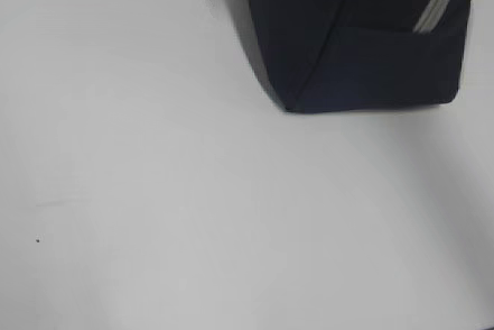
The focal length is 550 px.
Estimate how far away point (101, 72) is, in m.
0.440
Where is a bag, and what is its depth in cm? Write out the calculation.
Pixel: (339, 49)
Endpoints: (261, 52), (463, 52)
Apparent size = 463 − 261 = 202 px
True size ≈ 14.6 cm
Depth = focal length × true size ÷ apparent size = 550 × 14.6 ÷ 202 = 39.8 cm
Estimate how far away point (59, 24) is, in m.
0.460
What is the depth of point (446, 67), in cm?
40.7
